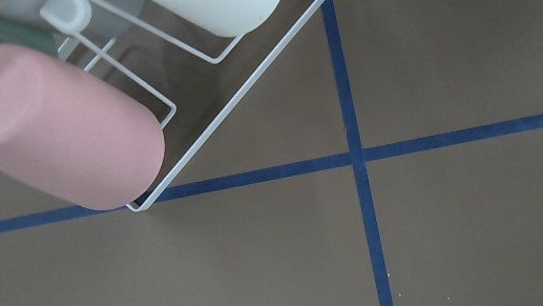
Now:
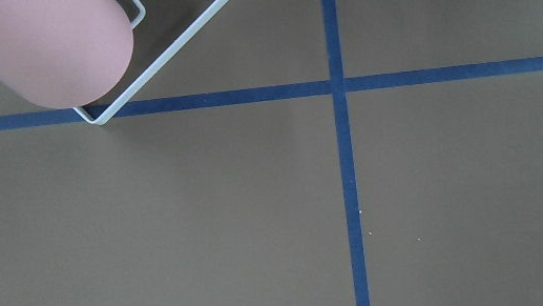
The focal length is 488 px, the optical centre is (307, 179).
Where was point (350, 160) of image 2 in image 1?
[374, 226]
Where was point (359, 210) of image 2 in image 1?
[388, 274]
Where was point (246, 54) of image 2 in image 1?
[269, 134]
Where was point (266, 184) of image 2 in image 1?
[297, 254]
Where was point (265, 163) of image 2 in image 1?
[294, 235]
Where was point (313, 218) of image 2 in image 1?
[344, 283]
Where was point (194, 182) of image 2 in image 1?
[231, 256]
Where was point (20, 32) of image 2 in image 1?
[64, 164]
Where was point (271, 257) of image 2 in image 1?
out of view
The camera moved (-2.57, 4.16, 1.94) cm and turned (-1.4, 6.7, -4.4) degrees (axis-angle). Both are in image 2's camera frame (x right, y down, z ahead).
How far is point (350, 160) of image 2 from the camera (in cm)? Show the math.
In image 1: (374, 226)
Lens distortion: small
With the camera's turn undone = (374, 226) rotated by (1.4, -6.7, 4.4) degrees = (313, 216)
Parallax in y = 216 - 160 = 56 px
Pixels from centre = 216 - 179 = 37 px
Depth = (focal length · move down - pixels from centre · move ahead) / parallax = (488 · 4.16 - 37 · 1.94) / 56 = (2030.08 - 71.78) / 56 = 1958.3 / 56 = 35.0 cm
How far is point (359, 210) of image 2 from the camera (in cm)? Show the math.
In image 1: (388, 274)
Lens distortion: small
With the camera's turn undone = (388, 274) rotated by (1.4, -6.7, 4.4) degrees = (323, 264)
Parallax in y = 264 - 210 = 54 px
Pixels from centre = 264 - 179 = 85 px
Depth = (focal length · move down - pixels from centre · move ahead) / parallax = (488 · 4.16 - 85 · 1.94) / 54 = (2030.08 - 164.9) / 54 = 1865.18 / 54 = 34.5 cm
